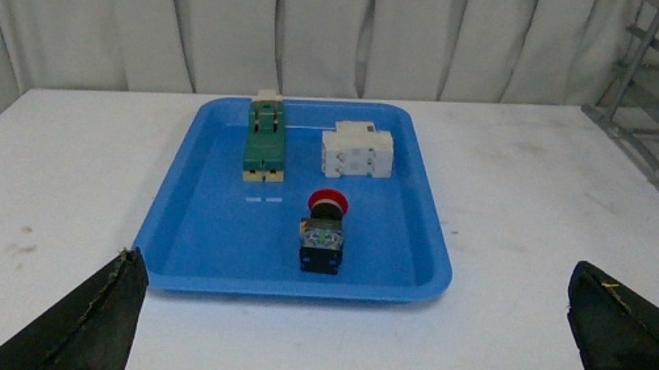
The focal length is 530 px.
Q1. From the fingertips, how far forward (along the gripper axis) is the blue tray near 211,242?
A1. 29.9 cm more.

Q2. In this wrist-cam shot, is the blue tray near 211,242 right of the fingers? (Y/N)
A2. N

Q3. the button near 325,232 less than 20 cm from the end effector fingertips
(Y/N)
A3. N

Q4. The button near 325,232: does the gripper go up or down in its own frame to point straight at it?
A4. In gripper coordinates, pointing straight at the button near 325,232 requires the gripper to move down.

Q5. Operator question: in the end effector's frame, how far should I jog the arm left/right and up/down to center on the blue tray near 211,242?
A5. Move the gripper 9.1 cm to the left and 25.1 cm down.

